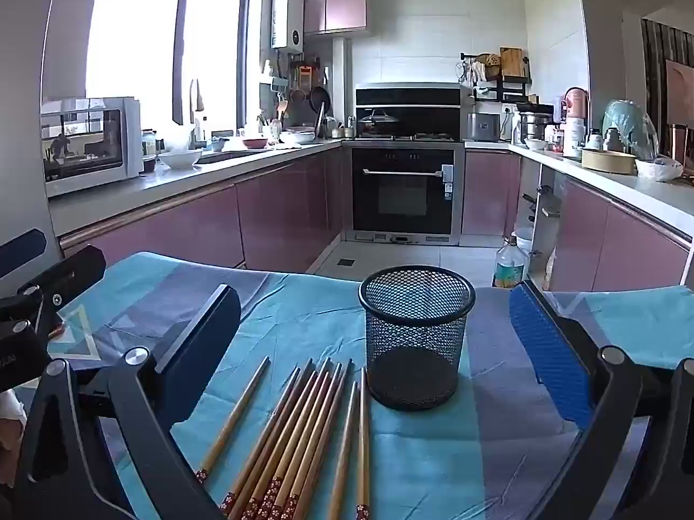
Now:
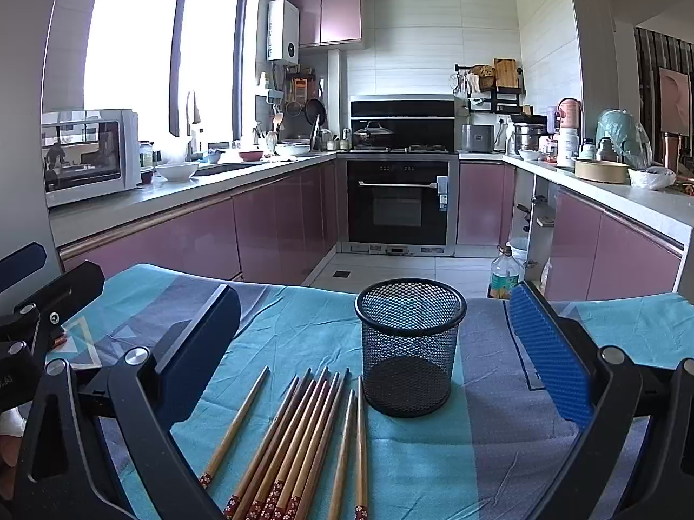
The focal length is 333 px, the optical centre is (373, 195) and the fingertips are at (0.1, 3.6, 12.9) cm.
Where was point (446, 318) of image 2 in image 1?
[454, 307]
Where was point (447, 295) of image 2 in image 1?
[454, 284]
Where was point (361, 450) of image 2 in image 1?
[364, 446]
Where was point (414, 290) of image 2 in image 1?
[420, 277]
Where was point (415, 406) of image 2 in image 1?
[420, 399]
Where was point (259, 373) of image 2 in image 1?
[259, 364]
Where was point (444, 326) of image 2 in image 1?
[452, 316]
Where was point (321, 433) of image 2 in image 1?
[322, 427]
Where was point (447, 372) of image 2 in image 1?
[454, 364]
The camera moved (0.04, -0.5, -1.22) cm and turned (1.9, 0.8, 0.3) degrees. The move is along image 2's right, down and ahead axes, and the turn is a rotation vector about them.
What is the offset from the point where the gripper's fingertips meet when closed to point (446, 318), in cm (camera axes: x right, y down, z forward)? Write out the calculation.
Match in image 1: (454, 307)
Lens distortion: small
Corrected for the turn = (454, 307) rotated by (-1.9, -0.8, -0.3) degrees = (451, 319)
Parallax in x = 451 - 446 = 5 px, too small to triangulate
Depth: about 26.2 cm
Right of the camera: about 6.1 cm
Down from the camera: about 10.4 cm
From the fingertips = (right, down, depth) - fingertips = (6.1, 10.4, 26.2) - (0.1, 3.6, 12.9) = (6.0, 6.8, 13.3) cm
Between the fingers? no
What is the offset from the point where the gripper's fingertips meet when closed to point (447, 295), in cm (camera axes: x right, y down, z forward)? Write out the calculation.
Match in image 1: (454, 284)
Lens distortion: small
Corrected for the turn = (454, 284) rotated by (-1.9, -0.8, -0.3) degrees = (450, 295)
Parallax in x = 450 - 447 = 3 px, too small to triangulate
Depth: about 27.2 cm
Right of the camera: about 6.3 cm
Down from the camera: about 8.7 cm
From the fingertips = (right, down, depth) - fingertips = (6.3, 8.7, 27.2) - (0.1, 3.6, 12.9) = (6.2, 5.1, 14.3) cm
Between the fingers? no
